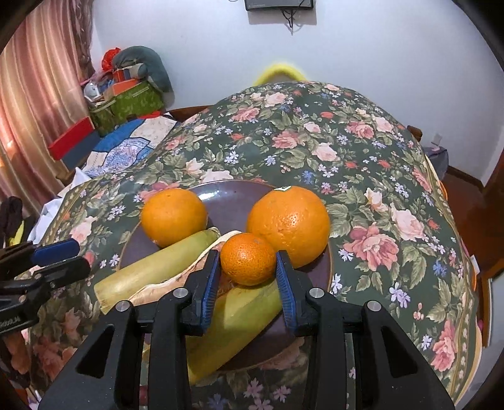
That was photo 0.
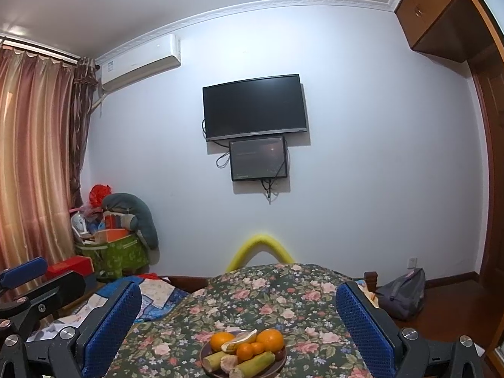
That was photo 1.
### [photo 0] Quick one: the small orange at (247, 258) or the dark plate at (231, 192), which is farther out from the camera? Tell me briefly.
I think the dark plate.

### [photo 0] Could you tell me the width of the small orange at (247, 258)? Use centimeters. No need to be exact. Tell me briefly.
3 centimeters

